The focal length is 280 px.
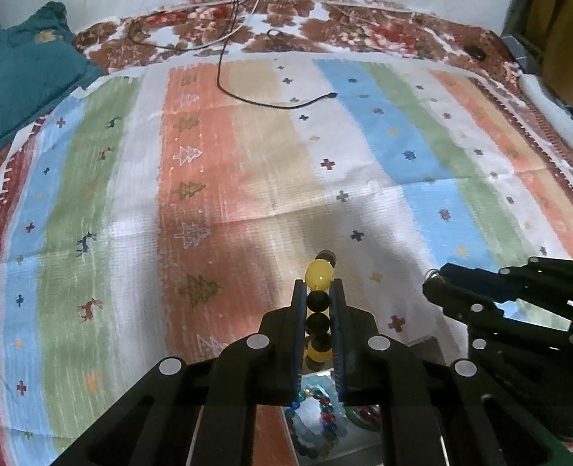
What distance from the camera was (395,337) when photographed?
267 millimetres

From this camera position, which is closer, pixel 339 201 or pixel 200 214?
pixel 200 214

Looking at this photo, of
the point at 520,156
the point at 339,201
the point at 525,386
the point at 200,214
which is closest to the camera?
the point at 525,386

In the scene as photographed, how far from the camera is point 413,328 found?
0.27m

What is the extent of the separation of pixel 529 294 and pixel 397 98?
505mm

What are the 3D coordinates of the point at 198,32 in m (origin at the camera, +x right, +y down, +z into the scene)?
(-0.246, -0.509, 0.569)

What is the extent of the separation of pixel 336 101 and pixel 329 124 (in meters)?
0.08

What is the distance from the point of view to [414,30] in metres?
0.69

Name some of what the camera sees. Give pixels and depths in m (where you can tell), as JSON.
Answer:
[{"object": "teal cloth", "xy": [19, 74]}, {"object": "multicoloured bead bracelet", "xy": [316, 420]}, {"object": "black cable", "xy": [267, 105]}, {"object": "striped bedspread", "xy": [266, 157], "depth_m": 0.382}]

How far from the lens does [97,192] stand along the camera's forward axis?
1.065 feet

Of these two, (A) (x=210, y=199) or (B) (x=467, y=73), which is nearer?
(A) (x=210, y=199)

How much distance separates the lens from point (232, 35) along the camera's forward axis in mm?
579

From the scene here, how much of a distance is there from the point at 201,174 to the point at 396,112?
0.37 meters

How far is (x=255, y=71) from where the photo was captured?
50.2 centimetres

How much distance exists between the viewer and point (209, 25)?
0.59 m

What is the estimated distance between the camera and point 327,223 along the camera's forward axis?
13.19 inches

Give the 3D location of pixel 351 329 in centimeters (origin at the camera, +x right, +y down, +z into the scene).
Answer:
(2.1, 3.2, 8.7)

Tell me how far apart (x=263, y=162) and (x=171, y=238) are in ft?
0.52
